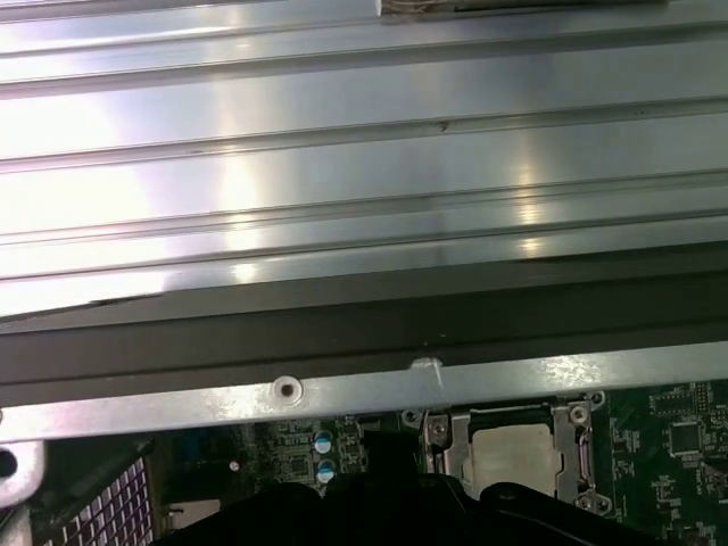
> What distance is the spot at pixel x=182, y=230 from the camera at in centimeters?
roughly 24.7 centimeters
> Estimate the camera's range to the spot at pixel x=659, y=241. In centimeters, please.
roughly 25.1 centimeters
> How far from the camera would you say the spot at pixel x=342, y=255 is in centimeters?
roughly 25.3 centimeters
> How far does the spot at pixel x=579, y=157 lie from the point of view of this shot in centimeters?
roughly 25.1 centimeters
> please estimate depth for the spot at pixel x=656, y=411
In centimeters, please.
roughly 23.0 centimeters
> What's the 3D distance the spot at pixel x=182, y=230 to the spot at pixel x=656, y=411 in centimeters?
roughly 26.9 centimeters
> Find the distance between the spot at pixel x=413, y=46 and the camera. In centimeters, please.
roughly 24.5 centimeters
